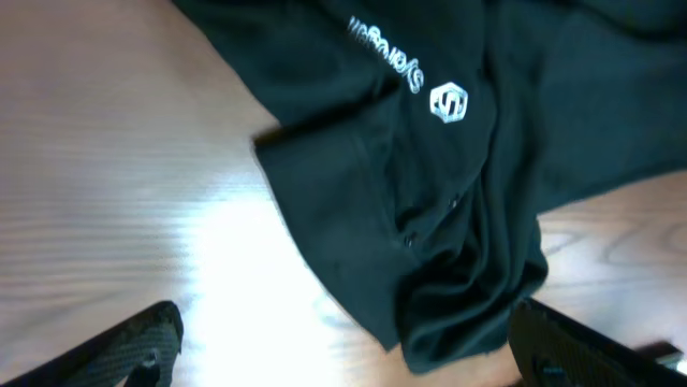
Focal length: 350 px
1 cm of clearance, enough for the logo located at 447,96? No.
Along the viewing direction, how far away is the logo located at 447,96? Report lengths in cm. 22.6 cm.
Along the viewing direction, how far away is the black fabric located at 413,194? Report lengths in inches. 9.8 in.
